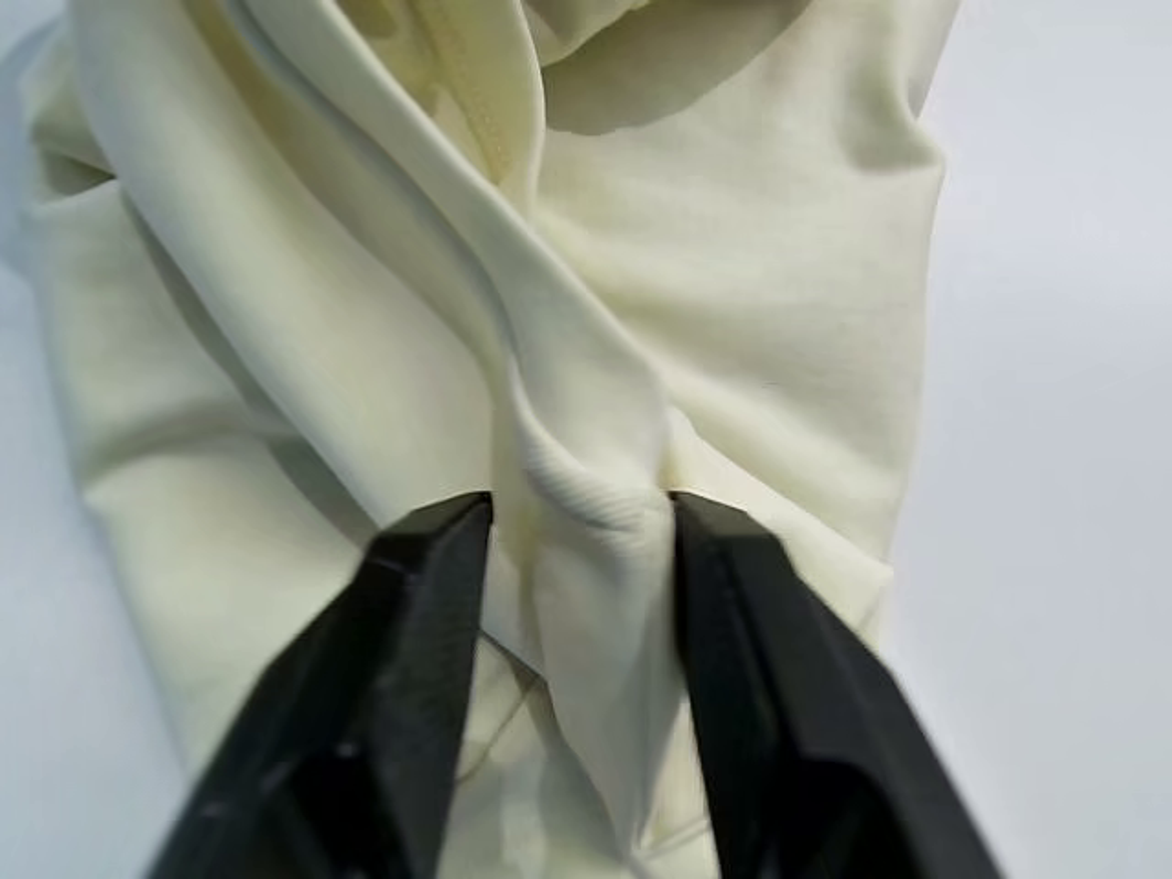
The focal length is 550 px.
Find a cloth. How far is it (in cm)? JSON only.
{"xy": [379, 257], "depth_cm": 11.2}
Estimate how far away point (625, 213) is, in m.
0.14
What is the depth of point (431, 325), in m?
0.11
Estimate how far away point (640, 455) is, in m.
0.09
